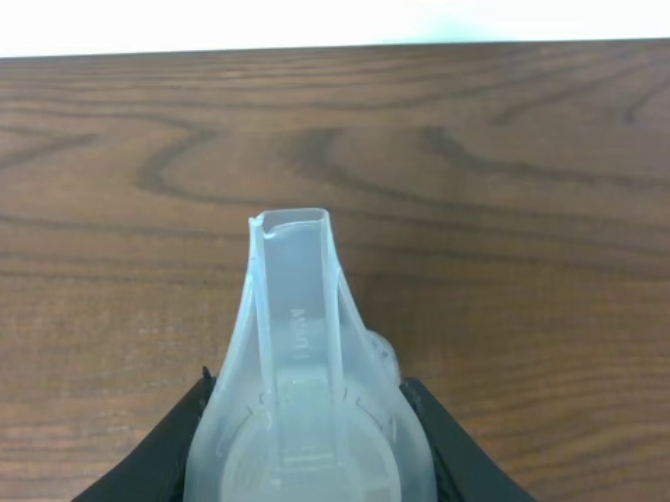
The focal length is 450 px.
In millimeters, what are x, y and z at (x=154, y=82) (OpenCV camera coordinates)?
(-117, -108, 284)

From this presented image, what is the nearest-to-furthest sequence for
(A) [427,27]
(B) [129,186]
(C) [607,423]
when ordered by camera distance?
(C) [607,423]
(B) [129,186]
(A) [427,27]

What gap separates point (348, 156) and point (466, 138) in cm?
7.1

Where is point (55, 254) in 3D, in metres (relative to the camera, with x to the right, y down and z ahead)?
(-0.157, 0.002, 0.244)

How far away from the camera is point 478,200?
0.26 metres

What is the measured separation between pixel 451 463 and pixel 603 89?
295 mm

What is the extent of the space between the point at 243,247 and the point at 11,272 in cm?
13.0

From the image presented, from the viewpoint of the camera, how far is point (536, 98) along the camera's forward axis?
281mm

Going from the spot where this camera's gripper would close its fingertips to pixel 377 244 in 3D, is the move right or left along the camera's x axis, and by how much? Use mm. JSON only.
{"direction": "right", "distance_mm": 28}

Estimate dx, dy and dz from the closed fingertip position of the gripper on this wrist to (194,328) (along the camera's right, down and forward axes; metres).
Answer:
(-0.068, 0.006, 0.136)

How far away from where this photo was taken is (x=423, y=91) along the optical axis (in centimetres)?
28.2

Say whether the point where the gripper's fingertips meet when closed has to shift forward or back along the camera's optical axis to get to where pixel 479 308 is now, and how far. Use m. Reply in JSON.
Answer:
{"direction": "forward", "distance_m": 0.141}

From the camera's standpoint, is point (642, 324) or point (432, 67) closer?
point (642, 324)

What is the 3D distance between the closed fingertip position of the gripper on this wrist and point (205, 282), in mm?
160

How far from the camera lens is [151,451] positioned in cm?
6.2

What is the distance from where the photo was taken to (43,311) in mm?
234

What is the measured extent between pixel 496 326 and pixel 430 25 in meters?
0.19

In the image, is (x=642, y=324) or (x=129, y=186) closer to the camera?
(x=642, y=324)

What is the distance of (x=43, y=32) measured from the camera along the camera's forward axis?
27.4 cm

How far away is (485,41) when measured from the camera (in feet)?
0.97

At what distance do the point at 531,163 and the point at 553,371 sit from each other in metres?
0.12

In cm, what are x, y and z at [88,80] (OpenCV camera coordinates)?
(-16.1, -11.2, 28.6)

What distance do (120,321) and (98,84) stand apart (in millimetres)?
160

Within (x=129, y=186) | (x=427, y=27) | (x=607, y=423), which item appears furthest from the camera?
(x=427, y=27)

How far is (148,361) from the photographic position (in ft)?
0.74

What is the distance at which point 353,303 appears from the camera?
0.771ft

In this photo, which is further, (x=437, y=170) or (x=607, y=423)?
(x=437, y=170)
